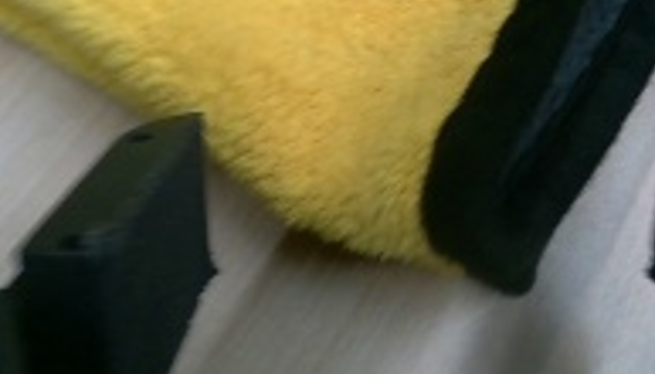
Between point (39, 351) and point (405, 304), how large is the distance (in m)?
0.07

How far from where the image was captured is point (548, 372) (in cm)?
11.8

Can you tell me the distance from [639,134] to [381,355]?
63 millimetres

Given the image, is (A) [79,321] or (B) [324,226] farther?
(B) [324,226]

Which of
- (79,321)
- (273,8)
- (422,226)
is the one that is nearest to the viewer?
(79,321)

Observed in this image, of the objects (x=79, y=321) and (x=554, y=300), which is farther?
(x=554, y=300)

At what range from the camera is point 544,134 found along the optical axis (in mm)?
112

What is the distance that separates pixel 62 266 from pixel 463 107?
0.213 ft

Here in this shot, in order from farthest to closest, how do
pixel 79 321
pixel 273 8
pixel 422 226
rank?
pixel 273 8, pixel 422 226, pixel 79 321

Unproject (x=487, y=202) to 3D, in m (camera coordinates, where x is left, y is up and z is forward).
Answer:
(-0.023, -0.002, 0.104)

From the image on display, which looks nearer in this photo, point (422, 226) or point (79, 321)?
point (79, 321)

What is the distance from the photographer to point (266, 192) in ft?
0.39

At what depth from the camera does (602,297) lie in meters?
0.12

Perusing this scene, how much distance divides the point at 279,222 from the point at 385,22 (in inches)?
1.58

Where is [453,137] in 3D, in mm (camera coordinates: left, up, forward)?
(-19, 7, 107)

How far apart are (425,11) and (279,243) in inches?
1.93

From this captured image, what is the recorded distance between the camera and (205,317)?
11.9 centimetres

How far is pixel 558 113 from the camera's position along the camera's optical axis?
0.11 m

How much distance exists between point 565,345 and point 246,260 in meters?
0.05

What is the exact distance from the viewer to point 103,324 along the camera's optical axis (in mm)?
68

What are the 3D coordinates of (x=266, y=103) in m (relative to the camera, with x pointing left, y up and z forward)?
(0.010, 0.014, 0.121)

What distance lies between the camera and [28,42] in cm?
13.5

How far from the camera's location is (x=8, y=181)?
126 millimetres
